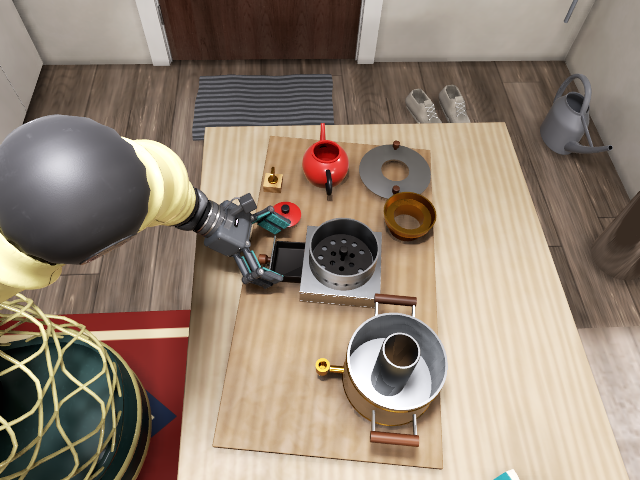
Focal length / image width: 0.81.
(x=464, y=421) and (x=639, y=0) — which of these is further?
(x=639, y=0)

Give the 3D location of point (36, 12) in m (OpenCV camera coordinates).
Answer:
(-1.216, -0.976, 2.244)

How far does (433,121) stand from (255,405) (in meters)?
1.730

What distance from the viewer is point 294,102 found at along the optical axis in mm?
2383

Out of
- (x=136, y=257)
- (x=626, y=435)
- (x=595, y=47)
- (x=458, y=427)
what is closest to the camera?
(x=458, y=427)

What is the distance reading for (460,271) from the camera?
3.493 feet

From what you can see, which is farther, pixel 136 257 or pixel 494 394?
pixel 136 257

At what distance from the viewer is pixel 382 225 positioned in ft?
3.635

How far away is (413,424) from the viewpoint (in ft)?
2.627

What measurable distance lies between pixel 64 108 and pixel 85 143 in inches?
87.92

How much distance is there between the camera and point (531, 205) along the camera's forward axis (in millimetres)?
1163

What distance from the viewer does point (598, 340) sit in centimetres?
181.6

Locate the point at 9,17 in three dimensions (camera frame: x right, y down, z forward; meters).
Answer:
(-1.275, -0.914, 2.148)

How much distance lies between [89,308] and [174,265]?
1.046ft

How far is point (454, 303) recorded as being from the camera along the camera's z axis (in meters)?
1.025

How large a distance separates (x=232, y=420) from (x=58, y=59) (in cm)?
222.2

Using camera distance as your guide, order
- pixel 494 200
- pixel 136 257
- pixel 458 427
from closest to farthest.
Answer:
pixel 458 427, pixel 494 200, pixel 136 257

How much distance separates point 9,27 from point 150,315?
4.495ft

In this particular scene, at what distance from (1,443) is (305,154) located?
1089mm

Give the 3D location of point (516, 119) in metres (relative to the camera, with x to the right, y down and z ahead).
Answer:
(0.899, -0.551, 2.391)

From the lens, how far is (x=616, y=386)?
1.730 metres

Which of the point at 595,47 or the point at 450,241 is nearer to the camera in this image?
the point at 450,241

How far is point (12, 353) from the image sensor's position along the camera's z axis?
58.42 inches
